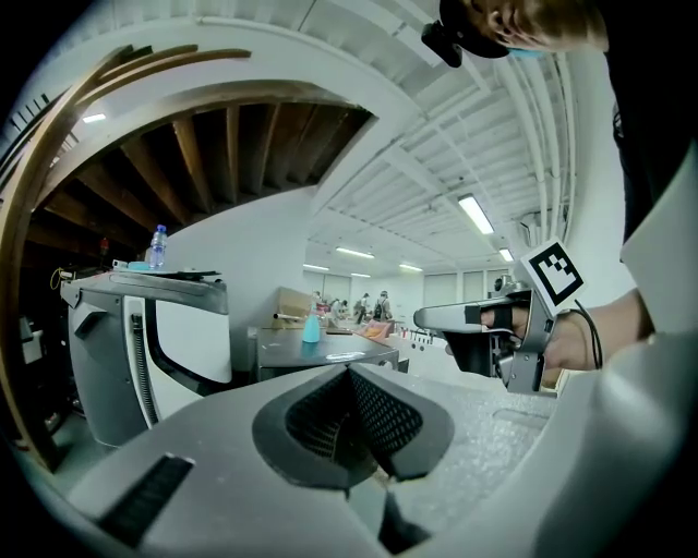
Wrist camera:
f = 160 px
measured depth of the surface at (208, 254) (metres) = 1.40
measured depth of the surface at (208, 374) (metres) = 0.44
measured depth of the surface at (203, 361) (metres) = 0.44
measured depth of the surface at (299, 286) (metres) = 2.06
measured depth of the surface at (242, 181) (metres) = 1.35
